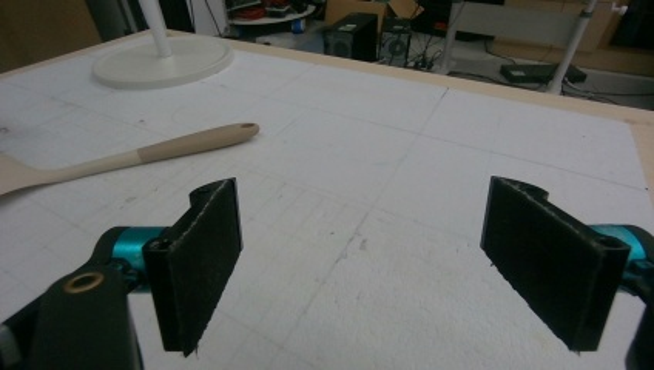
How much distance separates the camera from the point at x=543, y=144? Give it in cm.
The point at x=543, y=144 appears at a camera distance of 33.7 centimetres.
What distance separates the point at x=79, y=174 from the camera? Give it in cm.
The camera is separated from the point at x=79, y=174 by 30.8 centimetres.
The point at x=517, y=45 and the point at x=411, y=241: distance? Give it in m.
distance from the point at x=517, y=45 to the point at x=411, y=241 is roughly 2.558 metres
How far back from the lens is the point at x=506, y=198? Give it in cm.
Measured from the camera, the point at x=506, y=198 is 9.3 centimetres away.
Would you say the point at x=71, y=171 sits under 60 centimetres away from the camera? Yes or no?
yes
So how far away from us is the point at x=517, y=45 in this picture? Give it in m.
The z-distance from the camera to the point at x=517, y=45 is 2.257 metres.
